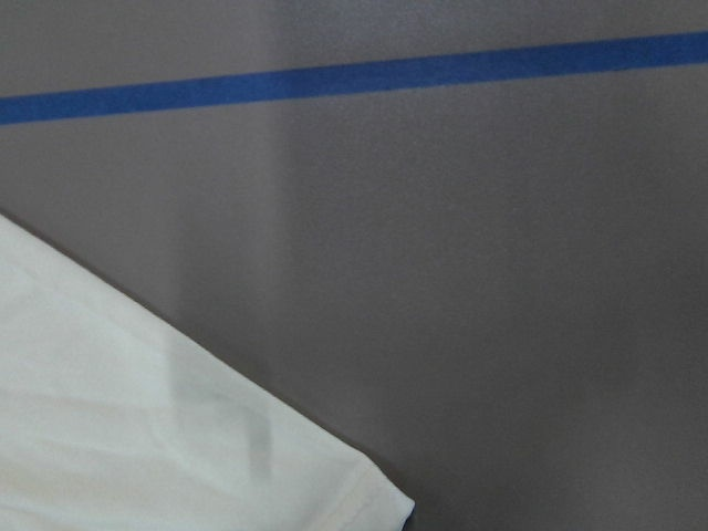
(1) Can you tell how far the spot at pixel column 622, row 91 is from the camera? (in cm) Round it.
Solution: 17 centimetres
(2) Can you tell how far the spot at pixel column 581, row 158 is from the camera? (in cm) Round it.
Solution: 17 centimetres
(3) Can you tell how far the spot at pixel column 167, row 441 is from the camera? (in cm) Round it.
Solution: 18 centimetres
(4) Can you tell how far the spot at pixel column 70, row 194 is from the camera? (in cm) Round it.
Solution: 19 centimetres
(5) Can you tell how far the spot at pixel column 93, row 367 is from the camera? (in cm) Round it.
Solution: 19 centimetres
